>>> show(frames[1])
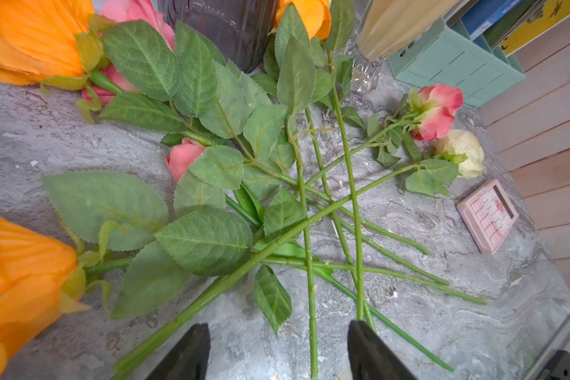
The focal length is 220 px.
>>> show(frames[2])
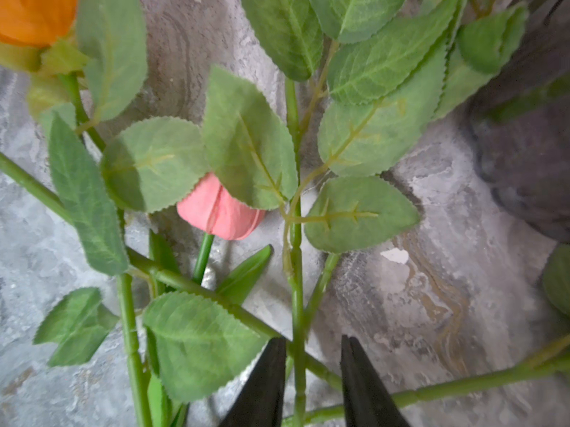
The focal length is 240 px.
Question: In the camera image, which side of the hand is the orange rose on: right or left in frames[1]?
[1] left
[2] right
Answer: 1

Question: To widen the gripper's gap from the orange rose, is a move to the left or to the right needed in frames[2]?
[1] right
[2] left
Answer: 1

